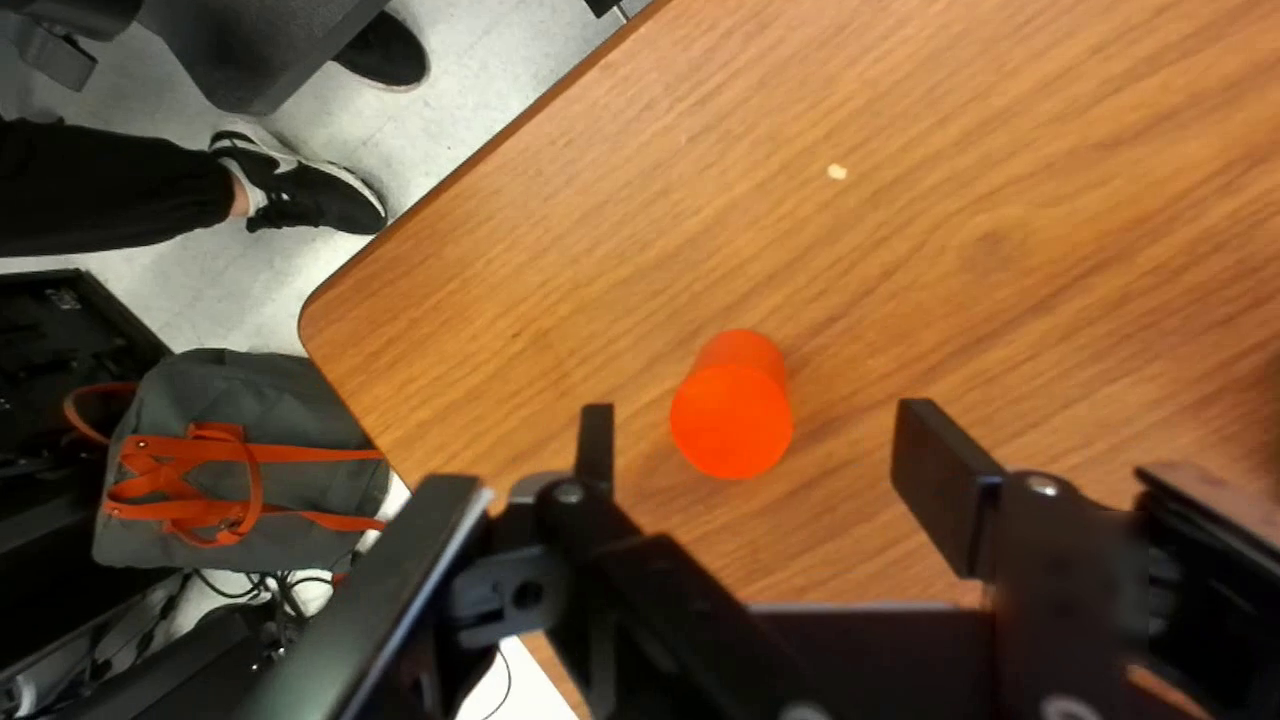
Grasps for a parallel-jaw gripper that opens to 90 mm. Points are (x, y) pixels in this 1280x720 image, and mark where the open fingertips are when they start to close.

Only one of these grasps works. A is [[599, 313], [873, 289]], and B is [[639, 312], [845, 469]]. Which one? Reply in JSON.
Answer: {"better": "B", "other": "slips"}

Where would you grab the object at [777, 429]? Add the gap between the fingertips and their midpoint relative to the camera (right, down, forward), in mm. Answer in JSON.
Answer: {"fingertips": [[652, 366], [828, 420]], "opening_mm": 53, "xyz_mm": [29, 10, 212]}

